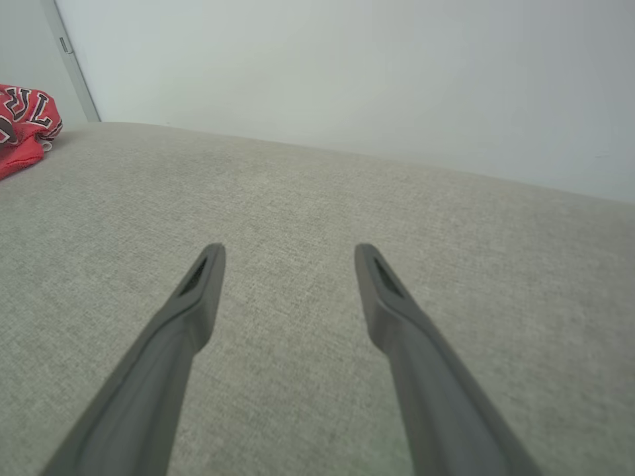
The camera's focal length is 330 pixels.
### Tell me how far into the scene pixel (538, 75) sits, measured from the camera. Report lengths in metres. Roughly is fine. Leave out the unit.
0.38

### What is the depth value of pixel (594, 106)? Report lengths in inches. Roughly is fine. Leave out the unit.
15

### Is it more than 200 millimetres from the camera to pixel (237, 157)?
yes

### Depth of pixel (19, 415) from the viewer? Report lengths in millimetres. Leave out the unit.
113

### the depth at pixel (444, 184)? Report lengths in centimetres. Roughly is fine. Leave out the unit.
28

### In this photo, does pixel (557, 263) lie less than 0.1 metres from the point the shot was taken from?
no

